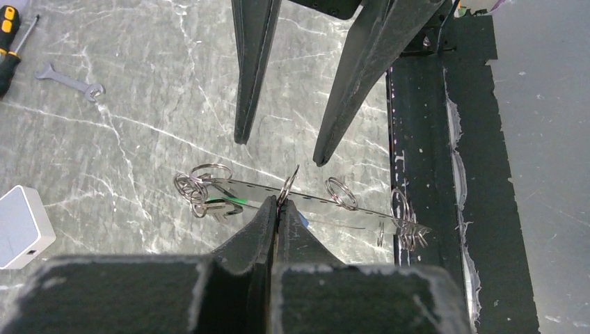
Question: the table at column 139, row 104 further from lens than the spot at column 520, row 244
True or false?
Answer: true

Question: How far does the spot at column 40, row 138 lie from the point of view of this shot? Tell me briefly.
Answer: About 48.1 centimetres from the camera.

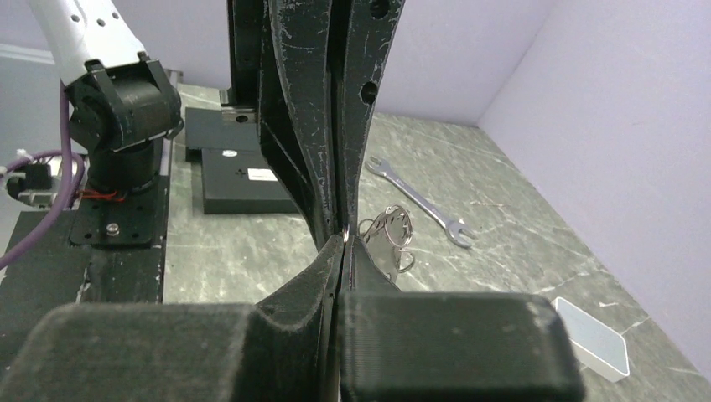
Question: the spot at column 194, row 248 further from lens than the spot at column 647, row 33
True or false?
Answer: false

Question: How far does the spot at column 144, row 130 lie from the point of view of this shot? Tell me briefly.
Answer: About 34.5 centimetres from the camera.

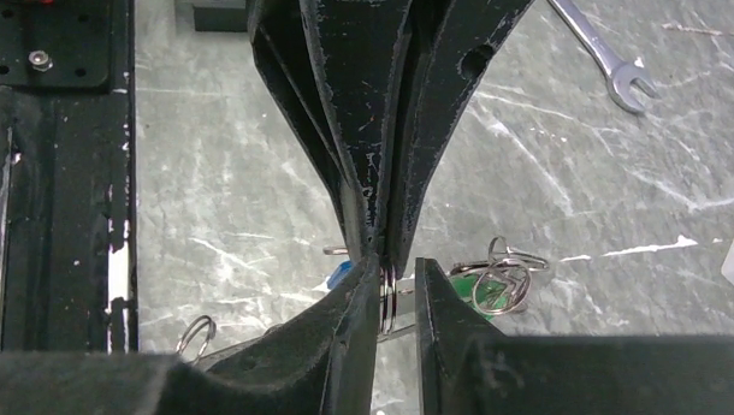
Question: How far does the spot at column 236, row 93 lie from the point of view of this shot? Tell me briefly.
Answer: About 37.2 centimetres from the camera.

